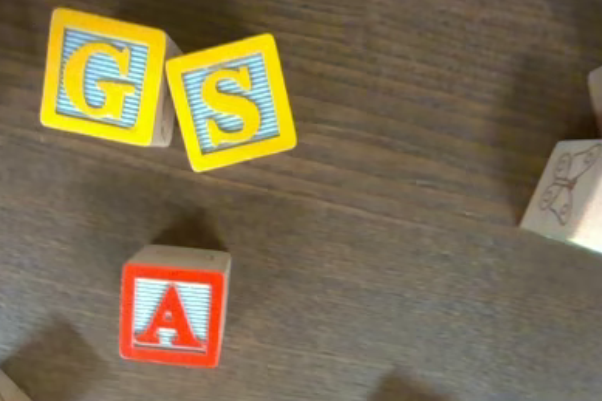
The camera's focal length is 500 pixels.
Question: Left or right: which direction should I push the red-marked cube at <177, 276> to close its gap with the photo's centre line?
Answer: Right

Question: Starting at the middle of the photo, does the path to the red-marked cube at <177, 276> head towards or away from the right border?
Answer: Away from

Question: If detections are sorted by top-left-origin y in descending order, which comes first, the block at <225, 79> or the red-marked cube at <177, 276>?
Answer: The red-marked cube

